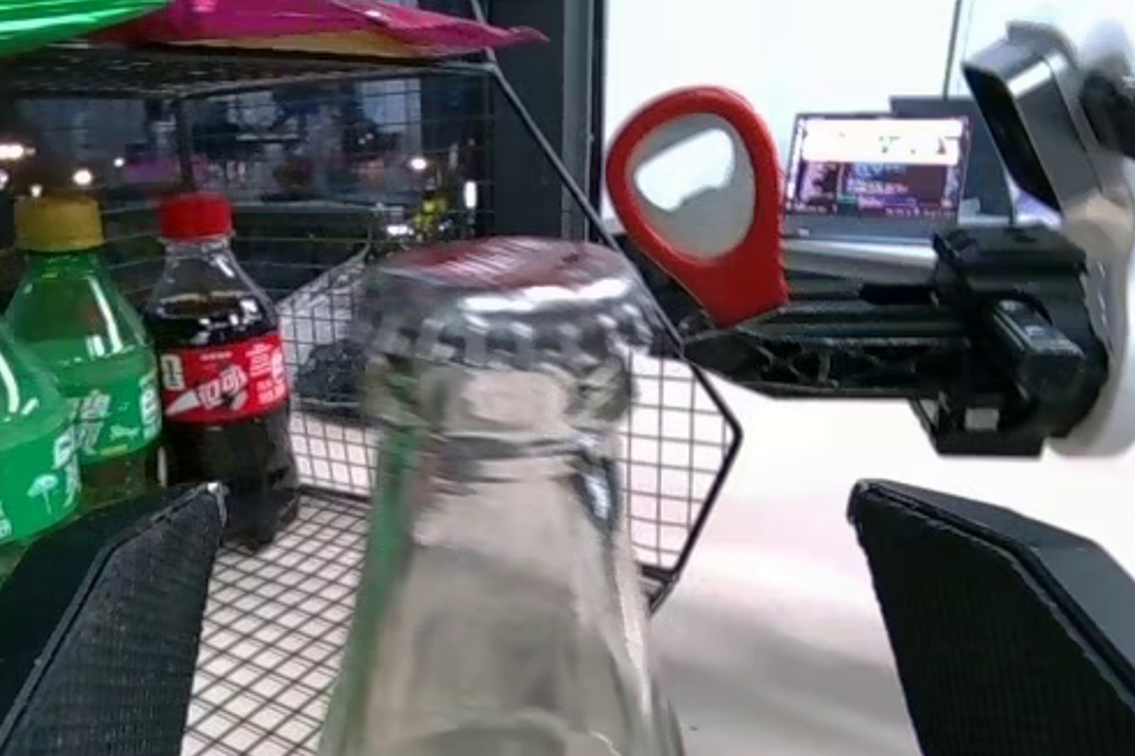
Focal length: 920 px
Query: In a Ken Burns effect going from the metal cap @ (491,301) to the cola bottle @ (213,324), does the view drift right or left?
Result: left
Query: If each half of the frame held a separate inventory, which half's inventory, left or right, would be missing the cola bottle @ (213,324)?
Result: right
